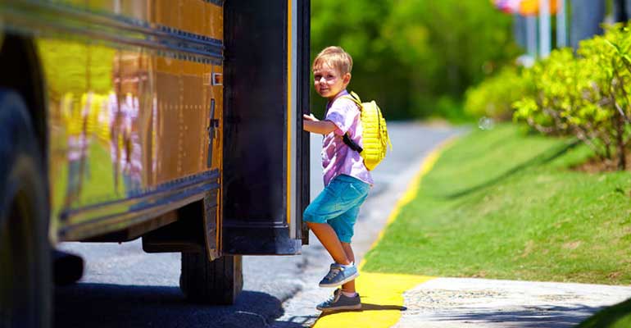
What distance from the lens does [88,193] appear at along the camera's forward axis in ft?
29.7

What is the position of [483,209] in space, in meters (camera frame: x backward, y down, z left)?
(-27.39, 0.49, -1.81)

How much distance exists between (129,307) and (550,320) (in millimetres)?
3102

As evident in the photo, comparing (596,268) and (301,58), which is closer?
(301,58)

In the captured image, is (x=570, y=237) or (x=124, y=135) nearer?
(x=124, y=135)

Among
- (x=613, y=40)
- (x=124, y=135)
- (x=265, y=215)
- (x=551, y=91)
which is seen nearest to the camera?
(x=124, y=135)

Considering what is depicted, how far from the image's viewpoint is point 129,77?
1025 centimetres

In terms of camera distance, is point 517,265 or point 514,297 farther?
point 517,265

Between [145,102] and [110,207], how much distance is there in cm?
116

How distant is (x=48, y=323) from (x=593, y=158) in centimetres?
2160

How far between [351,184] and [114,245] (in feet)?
28.7

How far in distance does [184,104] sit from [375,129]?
2.78m

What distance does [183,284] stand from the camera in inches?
636

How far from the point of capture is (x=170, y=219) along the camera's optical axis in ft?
42.1

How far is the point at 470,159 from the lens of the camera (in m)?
49.1

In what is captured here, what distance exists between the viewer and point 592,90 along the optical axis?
89.4 ft

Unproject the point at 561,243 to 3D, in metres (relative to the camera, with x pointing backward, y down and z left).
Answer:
(-20.83, 0.66, -2.02)

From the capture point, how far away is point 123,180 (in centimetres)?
1002

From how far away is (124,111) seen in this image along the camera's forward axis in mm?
10070

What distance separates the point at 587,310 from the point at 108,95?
6130mm

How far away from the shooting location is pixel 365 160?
14.9 meters

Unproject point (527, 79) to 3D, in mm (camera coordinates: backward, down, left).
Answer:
(-41969, -1391, -3507)

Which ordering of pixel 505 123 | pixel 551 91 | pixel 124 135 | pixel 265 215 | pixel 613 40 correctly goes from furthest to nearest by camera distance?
pixel 505 123 > pixel 551 91 > pixel 613 40 > pixel 265 215 > pixel 124 135
